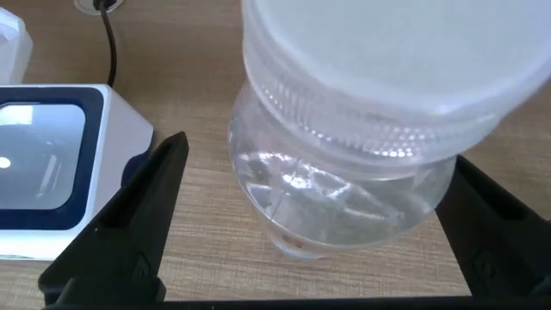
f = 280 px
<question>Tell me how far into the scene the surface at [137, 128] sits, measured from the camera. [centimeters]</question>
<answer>About 21cm from the camera.</answer>
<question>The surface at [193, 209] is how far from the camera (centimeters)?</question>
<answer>I'd estimate 22cm.</answer>
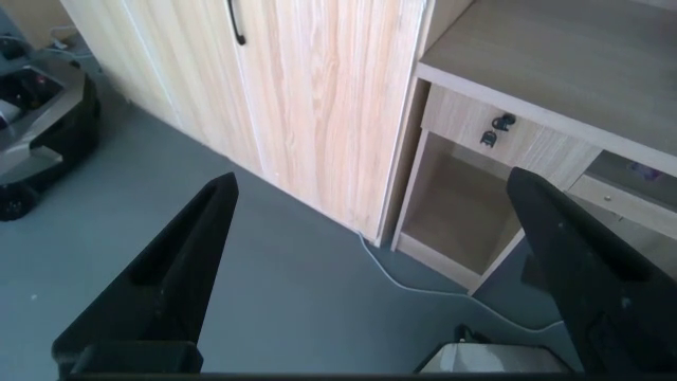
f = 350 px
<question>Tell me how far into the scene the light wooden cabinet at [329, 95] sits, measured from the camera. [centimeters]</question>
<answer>About 76cm from the camera.</answer>
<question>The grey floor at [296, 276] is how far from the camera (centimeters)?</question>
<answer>I'd estimate 114cm.</answer>
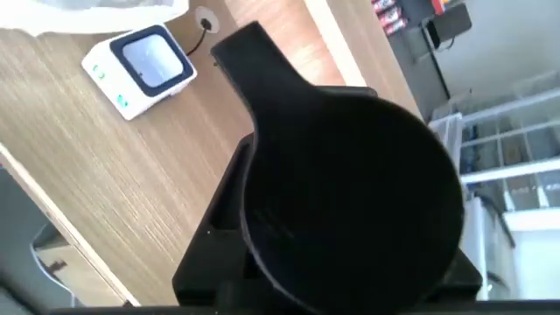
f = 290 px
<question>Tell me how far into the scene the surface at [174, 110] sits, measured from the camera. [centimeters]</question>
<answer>About 47cm from the camera.</answer>
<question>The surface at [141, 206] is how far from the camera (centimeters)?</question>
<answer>I'd estimate 40cm.</answer>
